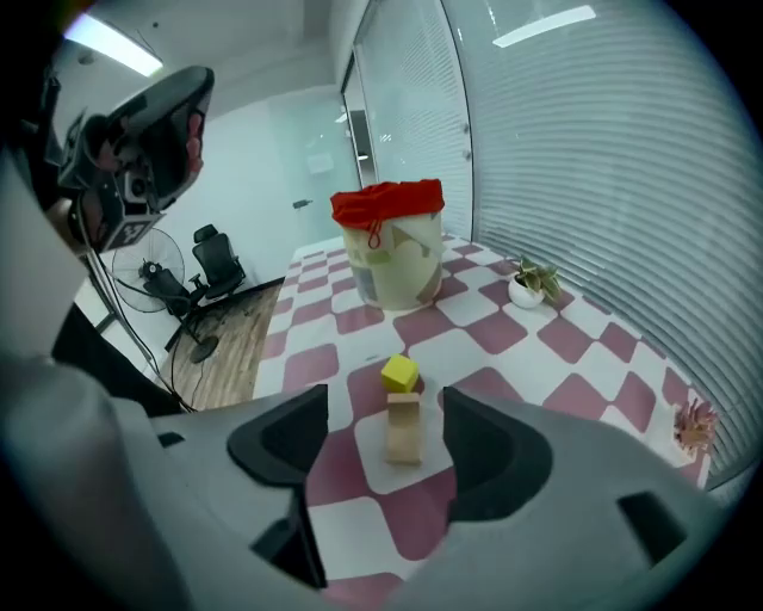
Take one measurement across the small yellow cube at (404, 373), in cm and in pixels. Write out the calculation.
Actual size ≈ 4.0 cm
Edge pixels: (380, 373), (419, 373)
Size in pixels = 419 - 380 = 39 px
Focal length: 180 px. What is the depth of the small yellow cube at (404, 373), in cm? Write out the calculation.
Distance = focal length * actual size / size in pixels = 180 * 4.0 / 39 = 18.5 cm
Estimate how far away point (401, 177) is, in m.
1.013
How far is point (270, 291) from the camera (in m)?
2.385
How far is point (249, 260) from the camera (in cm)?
218.1
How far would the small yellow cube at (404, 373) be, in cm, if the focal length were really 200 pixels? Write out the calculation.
Distance = focal length * actual size / size in pixels = 200 * 4.0 / 39 = 20.5 cm
